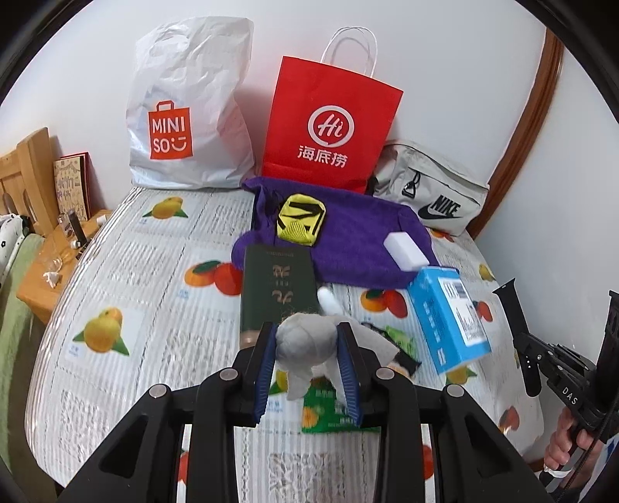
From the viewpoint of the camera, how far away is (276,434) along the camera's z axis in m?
0.194

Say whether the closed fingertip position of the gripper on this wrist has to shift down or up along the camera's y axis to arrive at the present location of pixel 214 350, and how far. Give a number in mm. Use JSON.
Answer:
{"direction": "down", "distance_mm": 55}

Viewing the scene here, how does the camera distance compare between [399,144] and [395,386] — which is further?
[399,144]

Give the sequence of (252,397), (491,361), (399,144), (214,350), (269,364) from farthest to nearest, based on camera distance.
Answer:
(399,144), (491,361), (214,350), (269,364), (252,397)

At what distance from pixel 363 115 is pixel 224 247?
1.115 ft

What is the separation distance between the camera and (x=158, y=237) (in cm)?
31.6

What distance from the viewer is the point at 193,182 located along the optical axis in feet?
1.236

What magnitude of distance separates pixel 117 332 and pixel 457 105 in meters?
0.838

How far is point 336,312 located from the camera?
240mm

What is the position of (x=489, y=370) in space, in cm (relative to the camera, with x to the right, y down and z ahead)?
(32.4, 17.9, 29.8)

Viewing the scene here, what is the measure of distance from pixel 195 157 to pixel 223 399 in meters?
0.386

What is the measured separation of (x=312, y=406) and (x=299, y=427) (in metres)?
0.027

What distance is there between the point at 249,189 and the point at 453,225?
0.508 meters

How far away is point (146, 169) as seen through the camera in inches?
13.63

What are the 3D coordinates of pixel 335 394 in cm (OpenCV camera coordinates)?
(3.2, 13.7, 23.2)

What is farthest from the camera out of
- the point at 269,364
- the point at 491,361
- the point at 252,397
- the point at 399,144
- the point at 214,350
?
the point at 399,144

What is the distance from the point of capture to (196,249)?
1.049 feet

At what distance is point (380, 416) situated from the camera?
0.205ft

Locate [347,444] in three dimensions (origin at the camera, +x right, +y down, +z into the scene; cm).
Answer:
(4.5, 18.7, 20.0)

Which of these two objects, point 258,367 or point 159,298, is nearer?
point 258,367

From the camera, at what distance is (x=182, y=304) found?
0.854ft

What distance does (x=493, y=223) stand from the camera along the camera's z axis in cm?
62.6

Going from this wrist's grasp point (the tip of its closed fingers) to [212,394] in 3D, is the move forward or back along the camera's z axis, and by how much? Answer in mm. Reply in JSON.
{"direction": "back", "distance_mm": 67}

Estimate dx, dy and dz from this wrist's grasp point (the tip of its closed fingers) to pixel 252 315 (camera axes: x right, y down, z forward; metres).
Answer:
(-0.049, 0.008, 0.081)

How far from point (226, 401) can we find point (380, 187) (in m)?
0.547

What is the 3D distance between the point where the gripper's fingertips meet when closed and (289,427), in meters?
0.145
